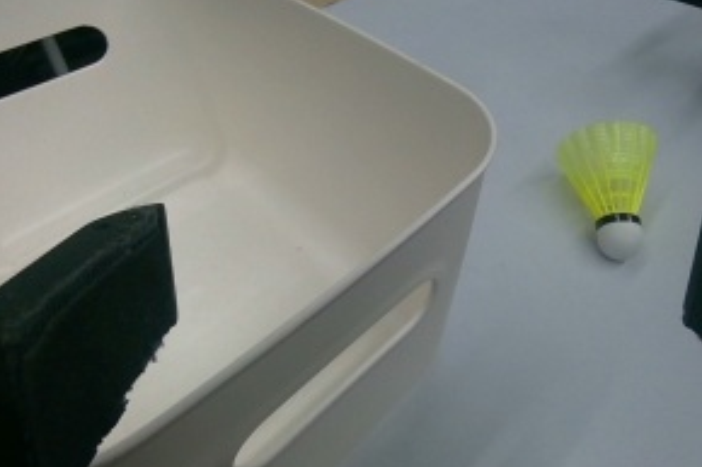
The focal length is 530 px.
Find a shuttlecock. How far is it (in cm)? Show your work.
Position in the image: (608, 151)
Endpoints: (606, 122), (606, 255)
Span in the image = 255 − 122 = 133 px
Real span ≈ 8.4 cm
Depth = focal length × real span ÷ span in the image = 530 × 8.4 ÷ 133 = 33.5 cm
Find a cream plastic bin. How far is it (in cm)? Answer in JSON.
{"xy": [248, 117], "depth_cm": 33.4}
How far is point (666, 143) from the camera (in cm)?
41.4
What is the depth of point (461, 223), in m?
0.17
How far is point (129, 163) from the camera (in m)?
0.35
